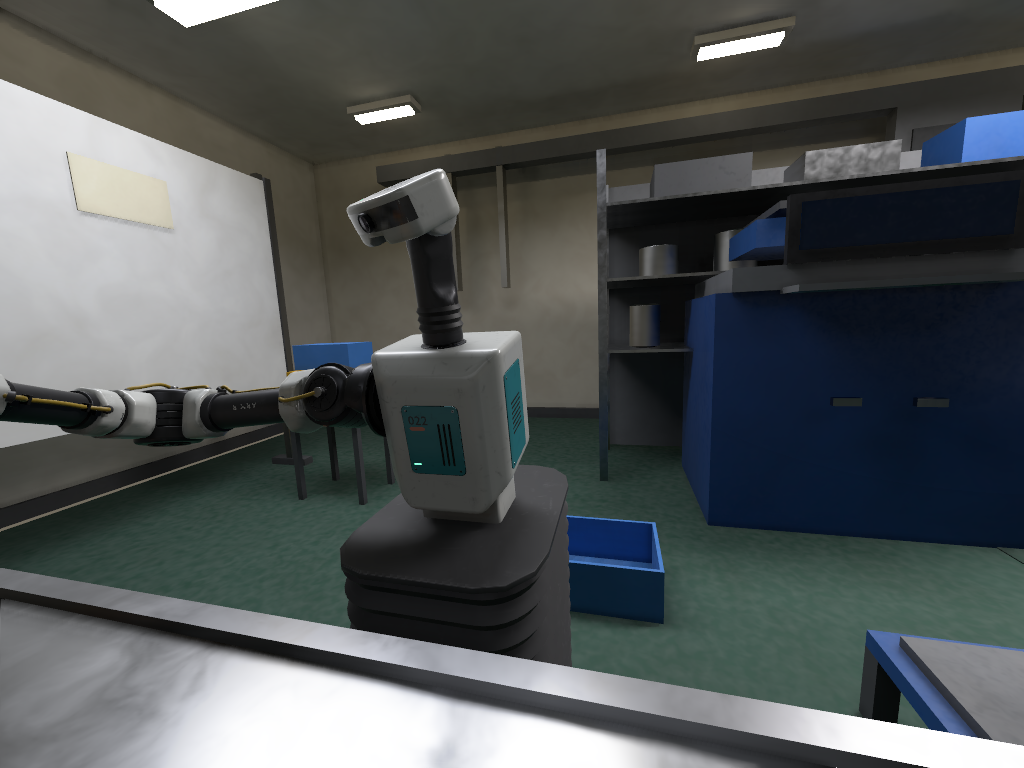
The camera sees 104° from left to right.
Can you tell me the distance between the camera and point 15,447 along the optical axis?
9.002 ft

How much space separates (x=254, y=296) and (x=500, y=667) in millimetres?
3728

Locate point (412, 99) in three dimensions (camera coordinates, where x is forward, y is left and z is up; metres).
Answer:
(3.888, 0.956, 2.734)

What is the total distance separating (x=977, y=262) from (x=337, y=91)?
15.572ft

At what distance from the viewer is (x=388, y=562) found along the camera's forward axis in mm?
564

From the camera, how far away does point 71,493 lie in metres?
2.99

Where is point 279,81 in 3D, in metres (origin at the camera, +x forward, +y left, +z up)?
(3.598, 2.068, 2.690)

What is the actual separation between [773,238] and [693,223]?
116.5cm

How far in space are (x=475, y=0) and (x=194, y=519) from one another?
3989mm

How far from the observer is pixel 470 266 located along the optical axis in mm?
5097

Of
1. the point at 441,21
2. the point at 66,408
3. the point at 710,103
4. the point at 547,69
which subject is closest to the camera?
the point at 66,408

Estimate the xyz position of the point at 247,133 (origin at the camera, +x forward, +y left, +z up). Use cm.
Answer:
(447.1, 292.3, 276.8)

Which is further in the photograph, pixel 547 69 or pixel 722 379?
pixel 547 69

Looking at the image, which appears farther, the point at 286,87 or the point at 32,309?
the point at 286,87

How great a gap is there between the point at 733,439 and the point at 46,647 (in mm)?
2465

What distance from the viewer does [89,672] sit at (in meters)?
0.40

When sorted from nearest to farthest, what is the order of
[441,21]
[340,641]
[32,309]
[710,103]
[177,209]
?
1. [340,641]
2. [32,309]
3. [177,209]
4. [441,21]
5. [710,103]

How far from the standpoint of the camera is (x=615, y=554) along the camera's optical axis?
1.99 m

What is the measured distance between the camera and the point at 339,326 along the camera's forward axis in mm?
5704

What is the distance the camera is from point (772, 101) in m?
4.06

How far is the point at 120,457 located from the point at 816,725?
459.3 cm

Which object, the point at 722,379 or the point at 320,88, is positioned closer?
the point at 722,379

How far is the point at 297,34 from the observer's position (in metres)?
3.04
